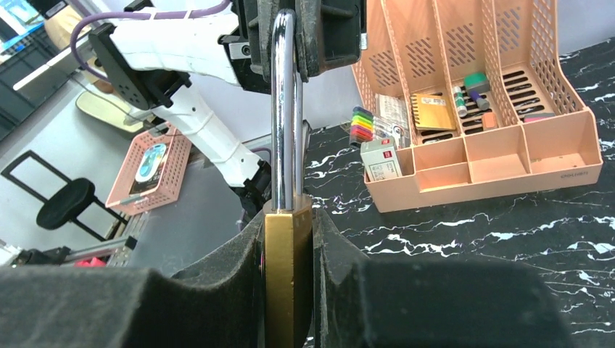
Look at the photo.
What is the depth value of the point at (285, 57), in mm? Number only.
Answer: 107
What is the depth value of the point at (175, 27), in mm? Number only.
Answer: 338
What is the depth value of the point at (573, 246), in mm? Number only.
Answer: 416
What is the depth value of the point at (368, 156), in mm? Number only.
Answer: 512
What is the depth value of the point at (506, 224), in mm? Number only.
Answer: 472
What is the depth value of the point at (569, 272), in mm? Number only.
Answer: 399
